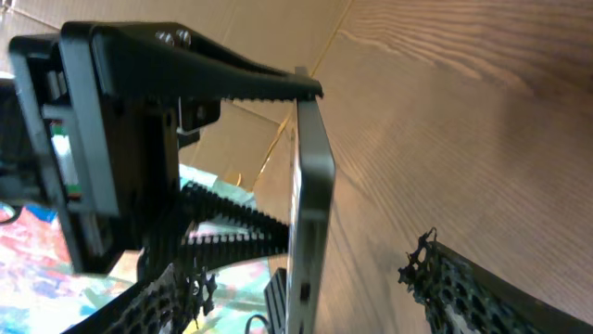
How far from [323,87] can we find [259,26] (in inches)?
7.71

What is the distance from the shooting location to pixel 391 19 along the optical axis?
504mm

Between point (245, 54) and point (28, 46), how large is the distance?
0.636m

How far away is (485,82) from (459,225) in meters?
0.148

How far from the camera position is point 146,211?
14.8cm

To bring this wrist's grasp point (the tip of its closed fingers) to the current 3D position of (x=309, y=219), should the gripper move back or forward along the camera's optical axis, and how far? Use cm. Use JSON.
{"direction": "back", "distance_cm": 2.7}

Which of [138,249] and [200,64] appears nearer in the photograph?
[200,64]

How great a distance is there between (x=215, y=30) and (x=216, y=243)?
0.610m

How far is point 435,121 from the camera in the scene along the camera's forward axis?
34.4 cm

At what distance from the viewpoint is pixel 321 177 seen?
0.214 feet

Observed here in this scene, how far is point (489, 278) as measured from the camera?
68 millimetres

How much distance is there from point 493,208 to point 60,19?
779 mm

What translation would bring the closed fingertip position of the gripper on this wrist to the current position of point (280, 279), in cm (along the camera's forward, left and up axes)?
(40.2, 2.2, -15.4)

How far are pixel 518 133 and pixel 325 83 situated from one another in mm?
449

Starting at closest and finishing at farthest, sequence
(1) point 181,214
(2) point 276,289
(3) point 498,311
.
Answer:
(3) point 498,311
(1) point 181,214
(2) point 276,289

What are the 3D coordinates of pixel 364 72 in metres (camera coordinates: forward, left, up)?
(0.522, -0.123, 0.161)

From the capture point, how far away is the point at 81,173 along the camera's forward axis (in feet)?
0.336

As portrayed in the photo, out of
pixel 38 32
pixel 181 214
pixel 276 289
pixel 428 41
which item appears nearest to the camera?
pixel 181 214

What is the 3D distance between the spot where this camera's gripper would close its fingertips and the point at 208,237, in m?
0.076

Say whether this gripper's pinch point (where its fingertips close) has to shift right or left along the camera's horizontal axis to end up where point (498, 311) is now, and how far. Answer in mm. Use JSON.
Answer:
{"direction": "right", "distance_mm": 40}

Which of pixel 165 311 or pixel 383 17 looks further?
pixel 383 17

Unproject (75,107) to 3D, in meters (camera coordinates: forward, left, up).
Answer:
(0.091, 0.067, 0.018)

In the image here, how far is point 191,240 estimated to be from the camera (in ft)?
0.507

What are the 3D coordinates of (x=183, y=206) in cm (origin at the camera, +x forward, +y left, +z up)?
(17.2, 6.3, -2.3)

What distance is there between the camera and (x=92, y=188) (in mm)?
106

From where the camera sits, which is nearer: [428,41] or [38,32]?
[428,41]

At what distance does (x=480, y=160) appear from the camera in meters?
0.278
